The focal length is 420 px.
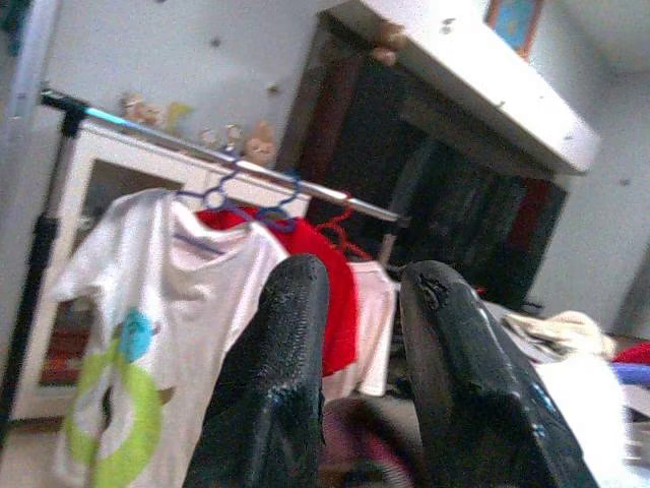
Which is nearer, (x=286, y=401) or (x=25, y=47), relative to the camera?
(x=286, y=401)

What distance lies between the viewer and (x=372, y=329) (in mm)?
876

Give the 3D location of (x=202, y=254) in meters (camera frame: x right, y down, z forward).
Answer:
(-0.218, 0.017, 0.717)

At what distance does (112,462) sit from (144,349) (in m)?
0.208

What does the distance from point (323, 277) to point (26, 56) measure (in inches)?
57.95

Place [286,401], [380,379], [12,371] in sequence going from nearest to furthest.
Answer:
[286,401], [12,371], [380,379]

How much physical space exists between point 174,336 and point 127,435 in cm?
19.1

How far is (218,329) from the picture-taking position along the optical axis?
71.4cm

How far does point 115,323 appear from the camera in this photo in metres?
0.717

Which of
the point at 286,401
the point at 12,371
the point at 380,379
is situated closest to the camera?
the point at 286,401

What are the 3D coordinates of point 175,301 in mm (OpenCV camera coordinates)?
(-270, 100, 728)

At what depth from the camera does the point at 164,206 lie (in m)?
0.715

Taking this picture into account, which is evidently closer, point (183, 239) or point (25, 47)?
point (183, 239)

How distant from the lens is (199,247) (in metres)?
0.717

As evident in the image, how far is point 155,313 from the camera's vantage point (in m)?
0.724

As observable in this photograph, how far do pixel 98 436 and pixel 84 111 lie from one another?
563mm

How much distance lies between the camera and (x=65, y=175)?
0.587m

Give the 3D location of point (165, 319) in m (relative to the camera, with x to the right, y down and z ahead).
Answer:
(-0.289, 0.132, 0.730)

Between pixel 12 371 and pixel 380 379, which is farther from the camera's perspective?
pixel 380 379

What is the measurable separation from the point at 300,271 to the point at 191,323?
0.698 meters

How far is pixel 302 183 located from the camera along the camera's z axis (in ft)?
2.635

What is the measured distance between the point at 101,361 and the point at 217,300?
0.782 ft

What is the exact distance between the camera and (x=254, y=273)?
70.3cm
